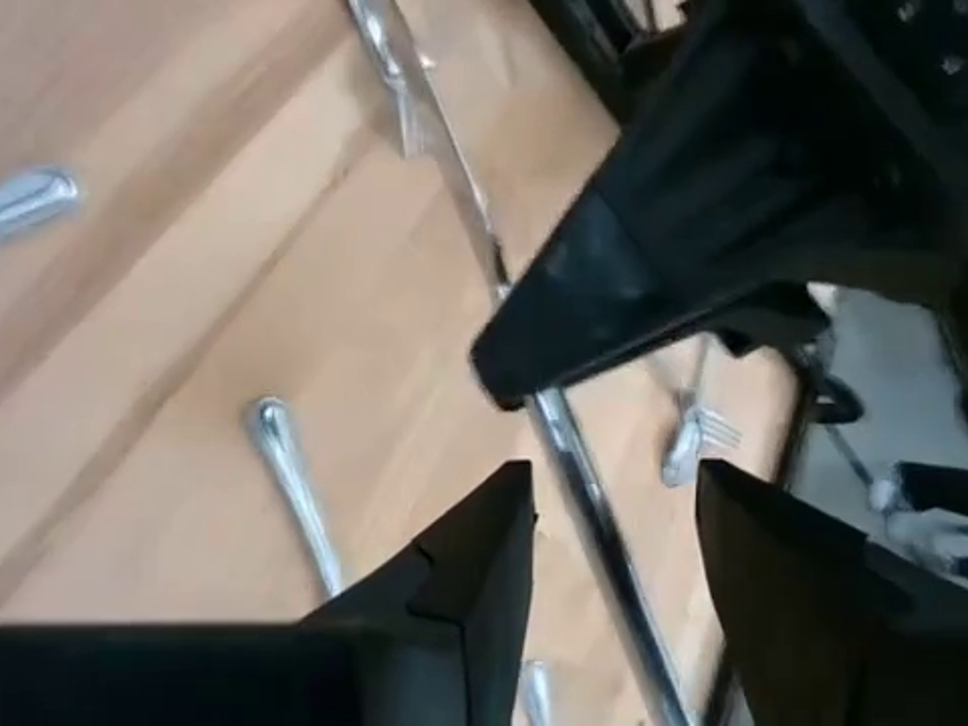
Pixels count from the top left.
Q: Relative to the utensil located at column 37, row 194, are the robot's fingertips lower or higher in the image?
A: Lower.
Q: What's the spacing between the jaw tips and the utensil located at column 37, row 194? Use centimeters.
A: Roughly 28.2 centimeters.
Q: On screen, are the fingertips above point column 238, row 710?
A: Yes.
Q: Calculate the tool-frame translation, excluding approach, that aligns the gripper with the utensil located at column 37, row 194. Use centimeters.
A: 22.1 centimeters left, 2.9 centimeters up.
